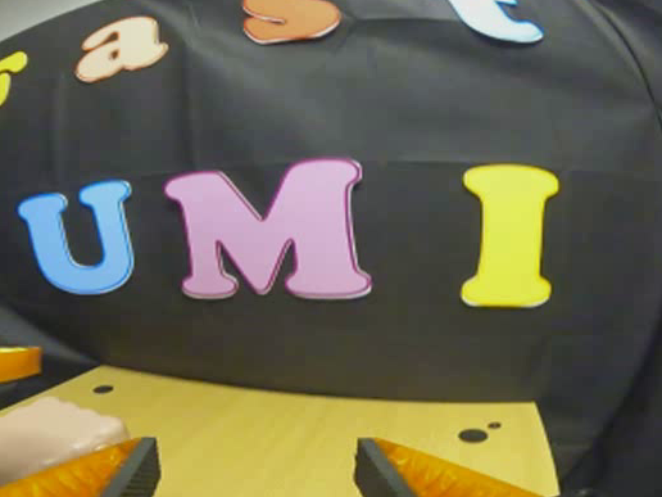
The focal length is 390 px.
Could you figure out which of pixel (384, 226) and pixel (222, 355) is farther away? pixel (222, 355)
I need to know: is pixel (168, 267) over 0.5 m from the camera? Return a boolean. true
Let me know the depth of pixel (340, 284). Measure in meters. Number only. 0.732
